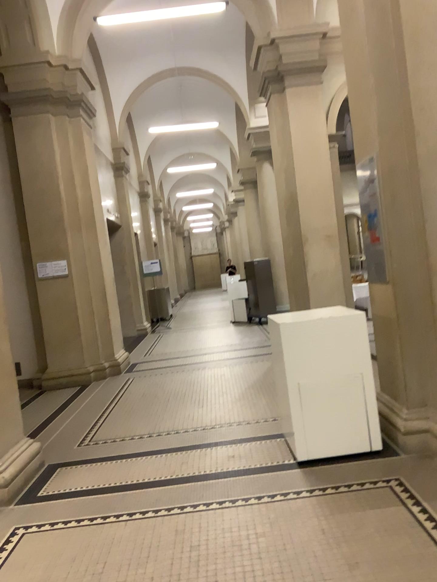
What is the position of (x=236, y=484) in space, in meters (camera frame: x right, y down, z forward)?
(0.11, 1.27, 3.16)

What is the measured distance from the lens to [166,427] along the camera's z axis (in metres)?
4.44

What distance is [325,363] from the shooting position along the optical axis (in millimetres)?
3350

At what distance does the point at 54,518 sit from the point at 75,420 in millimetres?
1971

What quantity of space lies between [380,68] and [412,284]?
4.87 ft

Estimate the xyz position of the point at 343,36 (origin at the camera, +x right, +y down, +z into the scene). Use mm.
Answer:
(956, -1948, 3727)

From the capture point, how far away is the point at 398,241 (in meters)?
3.36

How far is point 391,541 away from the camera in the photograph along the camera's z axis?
7.72 feet

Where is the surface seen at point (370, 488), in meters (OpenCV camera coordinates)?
(0.90, 1.19, 2.88)

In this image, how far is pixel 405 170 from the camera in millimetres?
3270

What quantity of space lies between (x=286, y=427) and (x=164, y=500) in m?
1.19

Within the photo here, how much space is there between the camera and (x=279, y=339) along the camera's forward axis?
3406 millimetres

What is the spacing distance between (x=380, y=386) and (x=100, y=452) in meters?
2.33

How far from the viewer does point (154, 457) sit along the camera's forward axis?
3799mm

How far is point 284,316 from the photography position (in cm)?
346

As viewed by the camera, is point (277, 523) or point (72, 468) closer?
point (277, 523)

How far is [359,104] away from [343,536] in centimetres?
280

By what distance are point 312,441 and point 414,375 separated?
2.76 ft

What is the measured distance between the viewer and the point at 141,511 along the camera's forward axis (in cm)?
295
